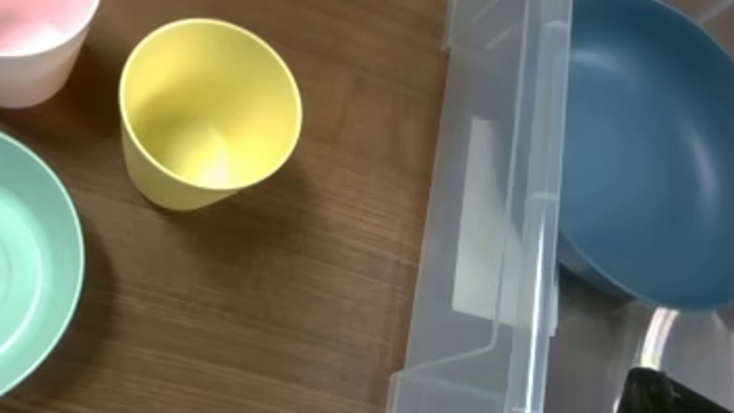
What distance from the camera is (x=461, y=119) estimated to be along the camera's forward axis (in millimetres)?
398

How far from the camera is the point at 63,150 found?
0.322m

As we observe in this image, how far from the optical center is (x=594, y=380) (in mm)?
422

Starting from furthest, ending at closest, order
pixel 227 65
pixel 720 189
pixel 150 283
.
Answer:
pixel 720 189
pixel 150 283
pixel 227 65

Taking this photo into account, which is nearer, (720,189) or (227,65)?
(227,65)

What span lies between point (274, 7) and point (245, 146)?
0.354ft

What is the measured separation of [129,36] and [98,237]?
11.2 centimetres

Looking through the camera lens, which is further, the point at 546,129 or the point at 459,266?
the point at 459,266

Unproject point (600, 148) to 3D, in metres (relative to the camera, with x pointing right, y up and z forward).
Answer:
(0.145, 0.037, 0.438)

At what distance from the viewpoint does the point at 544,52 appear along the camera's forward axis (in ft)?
0.960

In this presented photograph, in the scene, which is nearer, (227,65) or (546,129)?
(546,129)

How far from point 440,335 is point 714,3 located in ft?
0.982

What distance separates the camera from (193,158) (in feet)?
1.139

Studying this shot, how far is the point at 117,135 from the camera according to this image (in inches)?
13.18

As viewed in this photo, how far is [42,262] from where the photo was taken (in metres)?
0.300

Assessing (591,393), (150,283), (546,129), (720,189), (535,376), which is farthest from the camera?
(720,189)

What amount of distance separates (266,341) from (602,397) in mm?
210

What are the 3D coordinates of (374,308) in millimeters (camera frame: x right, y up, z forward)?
(3, -55, 373)

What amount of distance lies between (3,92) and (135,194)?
0.080 meters

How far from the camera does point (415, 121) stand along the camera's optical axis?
1.360ft

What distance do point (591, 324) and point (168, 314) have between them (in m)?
0.257

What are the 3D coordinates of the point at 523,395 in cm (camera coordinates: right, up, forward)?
(5.4, -6.6, 24.7)

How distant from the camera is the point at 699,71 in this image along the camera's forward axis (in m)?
0.447
